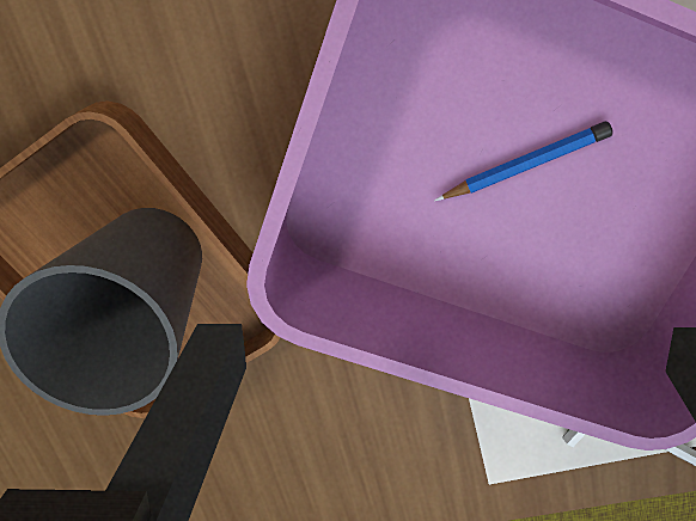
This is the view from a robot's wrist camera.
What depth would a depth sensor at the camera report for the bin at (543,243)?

13.3 inches.

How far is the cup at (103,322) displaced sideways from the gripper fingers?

Left by 6.0 inches.

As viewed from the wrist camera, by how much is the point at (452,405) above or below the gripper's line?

Down by 6.5 inches.

